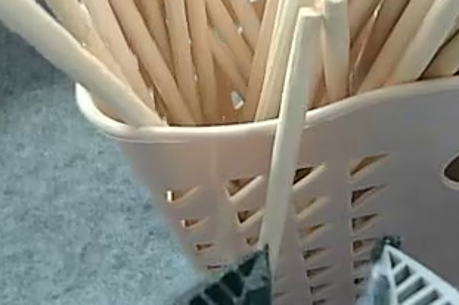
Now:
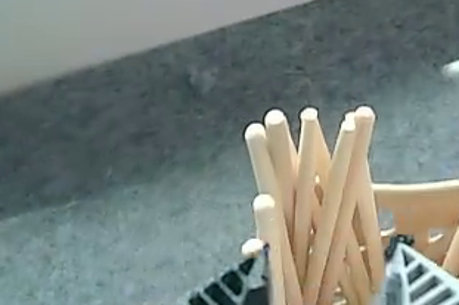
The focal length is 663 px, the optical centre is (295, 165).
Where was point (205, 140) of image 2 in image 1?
hidden
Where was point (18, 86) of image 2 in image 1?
out of view
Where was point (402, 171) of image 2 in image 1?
hidden
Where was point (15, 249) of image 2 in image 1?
out of view
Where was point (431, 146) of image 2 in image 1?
out of view
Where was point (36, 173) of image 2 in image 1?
out of view
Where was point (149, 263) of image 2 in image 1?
[60, 161]
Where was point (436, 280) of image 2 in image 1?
on the gripper
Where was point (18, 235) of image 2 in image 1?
out of view
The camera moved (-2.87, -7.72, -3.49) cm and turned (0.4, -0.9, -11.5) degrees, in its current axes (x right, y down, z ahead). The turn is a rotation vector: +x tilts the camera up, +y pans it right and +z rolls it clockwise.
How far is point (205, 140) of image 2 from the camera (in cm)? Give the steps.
Same point in image 1: hidden, so can't triangulate
Depth: about 41.8 cm
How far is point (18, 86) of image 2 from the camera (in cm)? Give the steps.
Same point in image 1: out of view, so can't triangulate
Depth: about 44.2 cm
